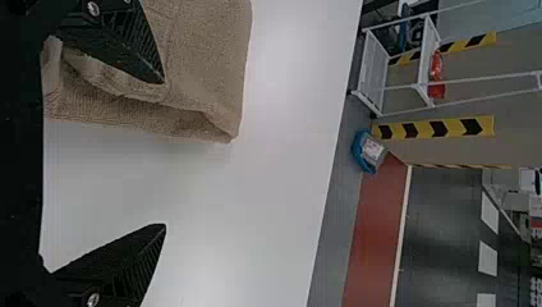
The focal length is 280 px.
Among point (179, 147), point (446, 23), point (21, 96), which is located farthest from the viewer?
point (446, 23)

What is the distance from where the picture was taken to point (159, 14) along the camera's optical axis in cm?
25.6

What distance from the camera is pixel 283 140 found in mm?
409

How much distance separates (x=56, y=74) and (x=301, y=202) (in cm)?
33.7

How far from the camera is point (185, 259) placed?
0.301 m

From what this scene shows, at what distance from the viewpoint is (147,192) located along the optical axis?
27.5 cm

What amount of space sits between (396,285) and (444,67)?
1.952 m

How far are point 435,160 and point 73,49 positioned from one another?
8.841 ft

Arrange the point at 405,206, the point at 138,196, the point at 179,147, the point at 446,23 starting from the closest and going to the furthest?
the point at 138,196 < the point at 179,147 < the point at 446,23 < the point at 405,206

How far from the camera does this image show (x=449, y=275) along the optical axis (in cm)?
374.5

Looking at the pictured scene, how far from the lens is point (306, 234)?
440 mm

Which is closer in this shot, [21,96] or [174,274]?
[21,96]

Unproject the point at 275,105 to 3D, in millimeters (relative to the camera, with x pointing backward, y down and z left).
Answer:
(-399, -67, -1)

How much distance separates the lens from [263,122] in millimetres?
383

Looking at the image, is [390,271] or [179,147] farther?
[390,271]

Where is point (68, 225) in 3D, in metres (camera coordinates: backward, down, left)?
(-0.230, 0.061, 0.173)

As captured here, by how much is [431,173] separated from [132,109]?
3.673 m

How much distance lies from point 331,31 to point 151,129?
382 mm

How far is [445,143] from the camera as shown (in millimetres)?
2033

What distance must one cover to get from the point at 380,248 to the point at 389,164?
73.2 cm

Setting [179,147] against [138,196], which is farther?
[179,147]

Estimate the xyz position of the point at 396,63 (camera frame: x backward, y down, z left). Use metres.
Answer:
(-2.285, -0.737, -1.008)

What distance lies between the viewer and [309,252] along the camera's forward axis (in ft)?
1.461
